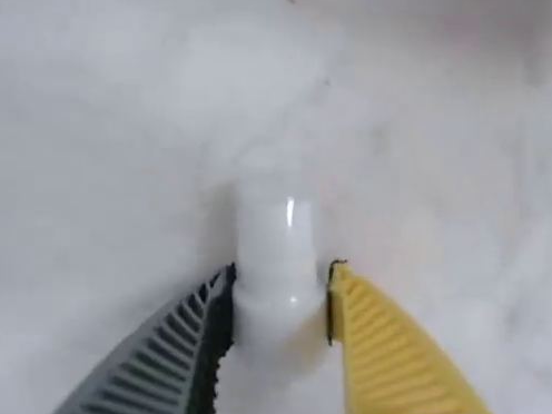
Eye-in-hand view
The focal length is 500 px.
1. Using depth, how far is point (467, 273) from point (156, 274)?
Around 9.5 centimeters, point to point.
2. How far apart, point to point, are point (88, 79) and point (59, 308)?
It comes to 6.7 centimeters.
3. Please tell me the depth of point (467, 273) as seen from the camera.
Depth: 15.6 centimeters.
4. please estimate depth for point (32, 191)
I'd estimate 14.2 centimeters.
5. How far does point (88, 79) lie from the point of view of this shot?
Roughly 13.7 centimeters.
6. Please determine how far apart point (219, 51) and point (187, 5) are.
Roughly 1.5 centimeters in a straight line.
